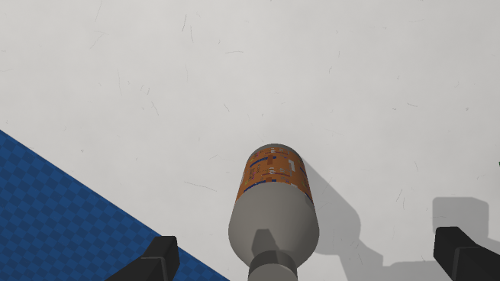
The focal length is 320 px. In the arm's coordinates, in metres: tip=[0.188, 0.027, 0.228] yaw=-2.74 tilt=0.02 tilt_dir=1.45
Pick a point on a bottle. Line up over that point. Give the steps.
Bottle: pixel (273, 223)
Where the gripper would land: (288, 127)
Gap right in the picture ~ -0.016 m
Gap up in the picture ~ -0.031 m
Picture right, in the arm's axes = (cos(yaw), sin(yaw)) = (cos(-2.74), sin(-2.74)) = (-0.920, -0.391)
Picture up, in the arm's axes = (-sin(yaw), cos(yaw)) = (0.391, -0.920)
Move = gap right * picture right + gap up * picture up = -0.016 * (-0.920, -0.391) + (-0.031) * (0.391, -0.920) = (0.003, 0.035) m
New position = tip + move = (0.188, 0.027) + (0.003, 0.035) = (0.191, 0.062) m
Distance to move = sqrt(0.003**2 + 0.035**2) = 0.035 m
Lined up to begin with (within 0.02 m)? 0.035 >= 0.02, so no
